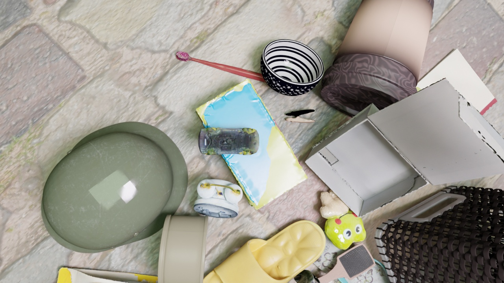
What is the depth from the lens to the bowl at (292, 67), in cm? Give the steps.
Edges: (260, 67), (323, 67)
Physical size parallel to the image plane: about 12.2 cm
Size in pixels = 323 - 260 = 63 px
Focal length: about 360 px
Distance from the camera = focal length * physical size / size in pixels = 360 * 12.2 / 63 = 69.7 cm
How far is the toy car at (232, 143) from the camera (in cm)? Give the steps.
Edges: (198, 141), (259, 141)
Physical size parallel to the image plane: about 10.6 cm
Size in pixels = 259 - 198 = 61 px
Distance from the camera = focal length * physical size / size in pixels = 360 * 10.6 / 61 = 62.6 cm
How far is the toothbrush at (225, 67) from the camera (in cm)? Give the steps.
Edges: (175, 54), (263, 77)
Physical size parallel to the image plane: about 17.8 cm
Size in pixels = sqrt((263 - 175)^2 + (77 - 54)^2) = 91 px
Distance from the camera = focal length * physical size / size in pixels = 360 * 17.8 / 91 = 70.4 cm
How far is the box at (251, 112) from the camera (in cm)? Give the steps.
Edges: (222, 92), (282, 194)
Physical size parallel to the image plane: about 22.6 cm
Size in pixels = sqrt((282 - 222)^2 + (194 - 92)^2) = 118 px
Distance from the camera = focal length * physical size / size in pixels = 360 * 22.6 / 118 = 68.9 cm
